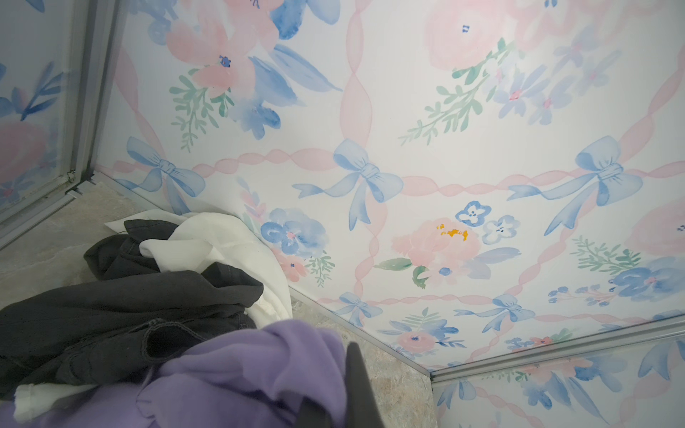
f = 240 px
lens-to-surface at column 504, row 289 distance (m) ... 0.60
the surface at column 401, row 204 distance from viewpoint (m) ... 0.47
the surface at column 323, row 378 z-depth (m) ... 0.07
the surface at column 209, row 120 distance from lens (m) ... 0.40
